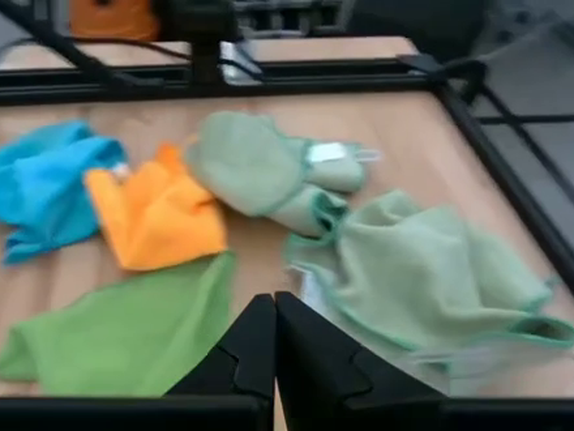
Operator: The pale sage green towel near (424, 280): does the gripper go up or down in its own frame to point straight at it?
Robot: down
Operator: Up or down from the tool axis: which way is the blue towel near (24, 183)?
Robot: down
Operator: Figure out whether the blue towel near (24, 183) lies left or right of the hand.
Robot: left
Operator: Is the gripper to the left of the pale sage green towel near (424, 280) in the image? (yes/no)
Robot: yes
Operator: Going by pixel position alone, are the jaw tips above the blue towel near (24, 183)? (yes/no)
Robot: no
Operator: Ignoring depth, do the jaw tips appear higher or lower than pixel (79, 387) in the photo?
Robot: higher
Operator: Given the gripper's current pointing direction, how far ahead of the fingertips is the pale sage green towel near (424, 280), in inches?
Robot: about 9.9in
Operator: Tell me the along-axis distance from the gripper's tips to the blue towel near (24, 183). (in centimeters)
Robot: about 35.7cm
